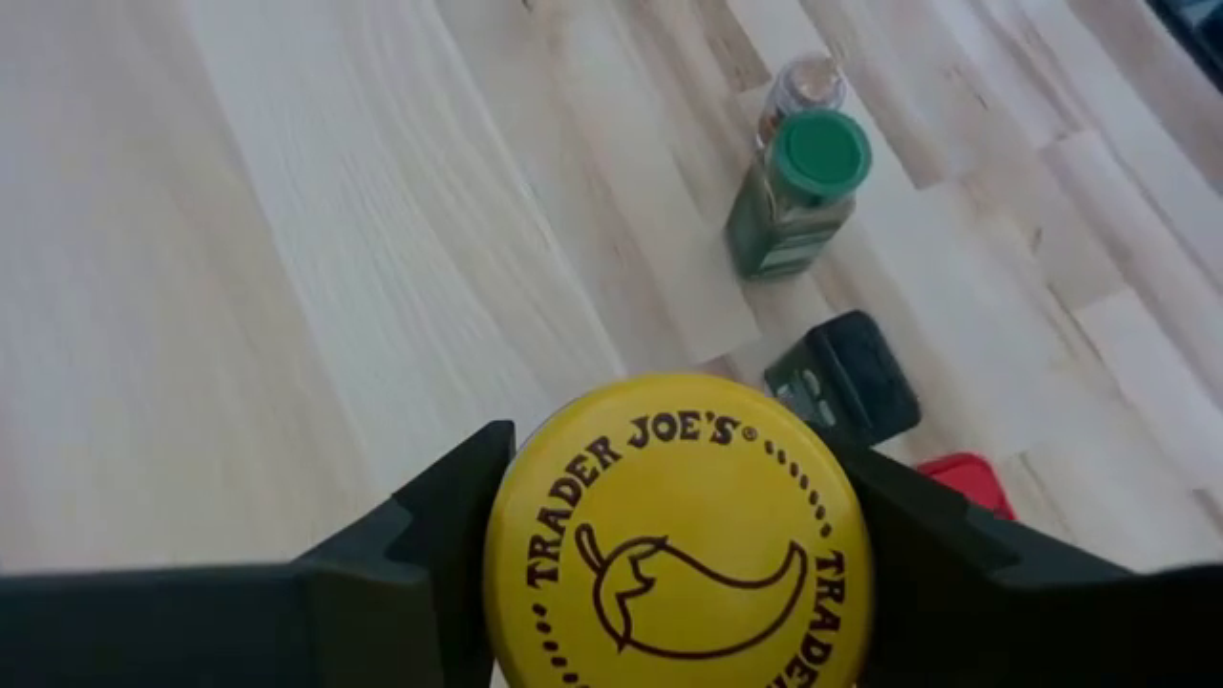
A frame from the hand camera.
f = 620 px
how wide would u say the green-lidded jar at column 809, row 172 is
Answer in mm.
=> approximately 51 millimetres
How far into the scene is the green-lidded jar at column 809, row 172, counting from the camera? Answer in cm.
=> approximately 27.3 centimetres
